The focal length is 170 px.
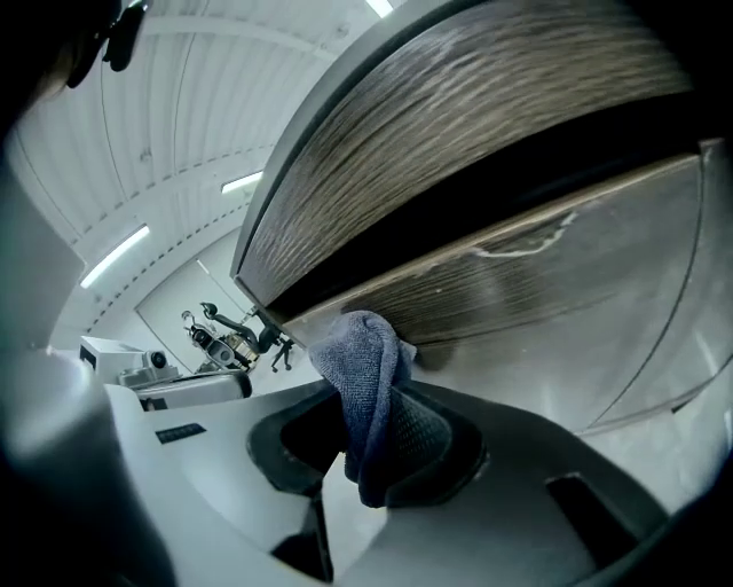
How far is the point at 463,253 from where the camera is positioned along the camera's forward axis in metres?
0.075

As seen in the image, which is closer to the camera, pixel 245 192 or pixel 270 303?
pixel 270 303

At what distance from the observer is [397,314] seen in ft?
0.388

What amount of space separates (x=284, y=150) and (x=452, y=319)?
138mm

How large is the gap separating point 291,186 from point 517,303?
0.463 ft

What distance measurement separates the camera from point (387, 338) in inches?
4.01

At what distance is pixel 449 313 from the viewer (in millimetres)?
100

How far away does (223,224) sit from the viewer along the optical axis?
325.0 cm

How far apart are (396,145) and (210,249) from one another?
4778 millimetres

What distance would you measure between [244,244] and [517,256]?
0.658 feet

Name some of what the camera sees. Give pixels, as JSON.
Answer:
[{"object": "cloth", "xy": [367, 380]}]

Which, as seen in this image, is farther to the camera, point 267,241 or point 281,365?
point 281,365

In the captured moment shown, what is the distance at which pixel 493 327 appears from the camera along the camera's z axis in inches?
3.66

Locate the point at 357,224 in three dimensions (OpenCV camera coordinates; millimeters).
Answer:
(-5, -35, 85)

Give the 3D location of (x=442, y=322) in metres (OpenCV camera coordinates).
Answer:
(0.049, 0.019, 0.107)

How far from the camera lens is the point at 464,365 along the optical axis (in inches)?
4.88

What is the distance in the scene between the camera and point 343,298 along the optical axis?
0.130 metres

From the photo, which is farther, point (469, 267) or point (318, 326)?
point (318, 326)
